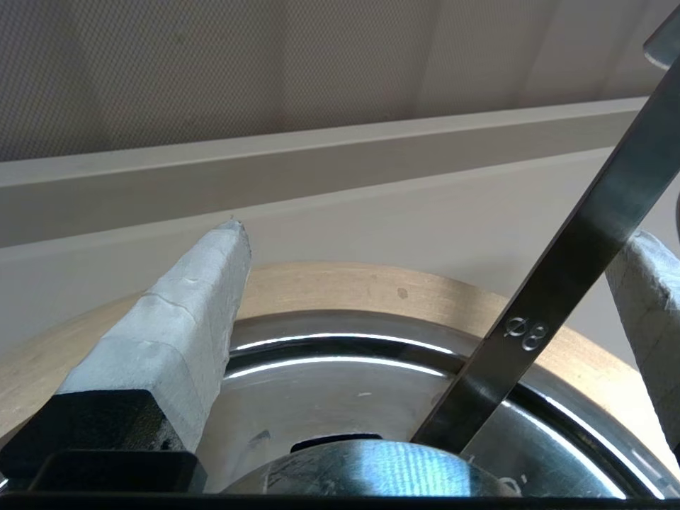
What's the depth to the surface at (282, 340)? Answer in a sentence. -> The estimated depth of the surface at (282, 340) from the camera is 16.9 centimetres.
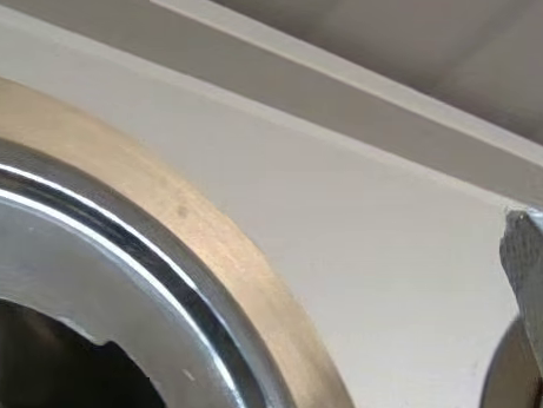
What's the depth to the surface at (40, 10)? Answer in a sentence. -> The estimated depth of the surface at (40, 10) from the camera is 27.6 centimetres.
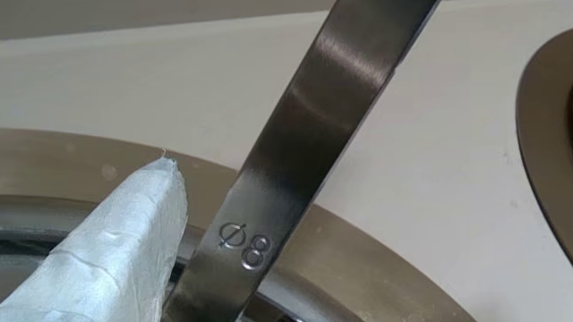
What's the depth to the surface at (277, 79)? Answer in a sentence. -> The estimated depth of the surface at (277, 79) from the camera is 23.9 centimetres.
